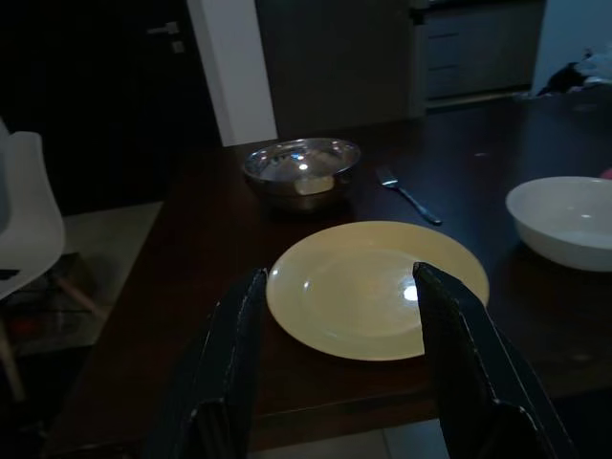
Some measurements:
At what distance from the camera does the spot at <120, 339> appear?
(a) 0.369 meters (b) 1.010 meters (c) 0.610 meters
a

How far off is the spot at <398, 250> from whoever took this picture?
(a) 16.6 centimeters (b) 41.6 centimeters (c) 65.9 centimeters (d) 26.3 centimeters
b

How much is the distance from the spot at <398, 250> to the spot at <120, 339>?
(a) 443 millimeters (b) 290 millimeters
b

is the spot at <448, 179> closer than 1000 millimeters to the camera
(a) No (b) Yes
b

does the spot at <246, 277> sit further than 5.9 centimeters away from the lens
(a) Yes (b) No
a

